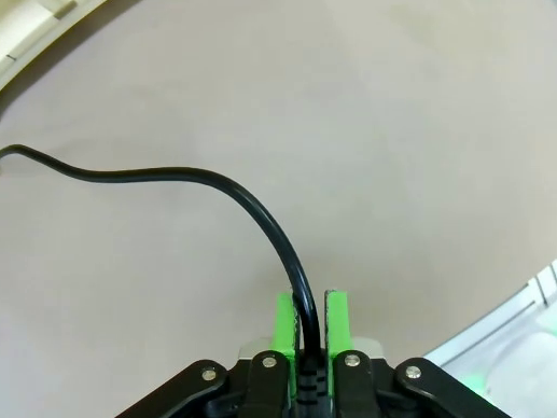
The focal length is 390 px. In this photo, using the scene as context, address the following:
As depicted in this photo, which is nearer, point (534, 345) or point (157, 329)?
point (157, 329)

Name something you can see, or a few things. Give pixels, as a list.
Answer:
- cable (175, 170)

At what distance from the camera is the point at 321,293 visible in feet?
1.04

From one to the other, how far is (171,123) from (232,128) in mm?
53

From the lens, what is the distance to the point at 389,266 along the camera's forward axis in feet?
1.03

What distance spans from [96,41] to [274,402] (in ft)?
1.16

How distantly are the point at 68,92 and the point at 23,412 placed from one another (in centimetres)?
35.1

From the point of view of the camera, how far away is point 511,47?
11.97 inches

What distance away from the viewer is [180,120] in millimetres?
319

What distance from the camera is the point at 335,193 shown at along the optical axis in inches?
12.41

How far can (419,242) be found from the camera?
0.31 meters

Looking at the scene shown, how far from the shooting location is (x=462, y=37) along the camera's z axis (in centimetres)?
30.6

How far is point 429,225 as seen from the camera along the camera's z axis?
31.3cm

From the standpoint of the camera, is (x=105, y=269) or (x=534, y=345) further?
(x=534, y=345)

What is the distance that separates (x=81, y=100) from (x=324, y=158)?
0.749 ft

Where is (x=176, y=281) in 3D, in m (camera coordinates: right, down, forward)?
(-0.088, 0.062, 0.323)

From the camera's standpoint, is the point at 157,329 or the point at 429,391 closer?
the point at 429,391

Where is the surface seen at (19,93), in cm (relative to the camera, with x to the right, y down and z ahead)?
(-26.3, -11.6, 32.4)
